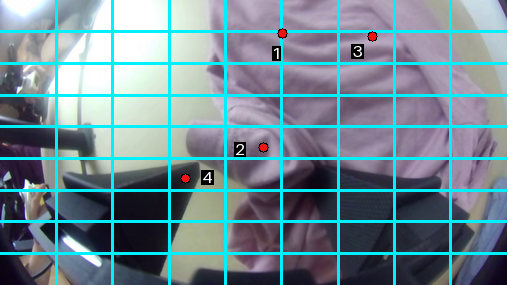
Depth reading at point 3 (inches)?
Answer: 5.1 inches, roughly.
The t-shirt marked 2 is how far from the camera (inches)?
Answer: It's roughly 3.9 inches from the lens.
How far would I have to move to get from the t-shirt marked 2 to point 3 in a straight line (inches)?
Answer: About 5.7 inches.
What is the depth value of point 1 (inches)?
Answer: The depth is 5.6 inches.
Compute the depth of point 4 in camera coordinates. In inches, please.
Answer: The depth is 3.7 inches.
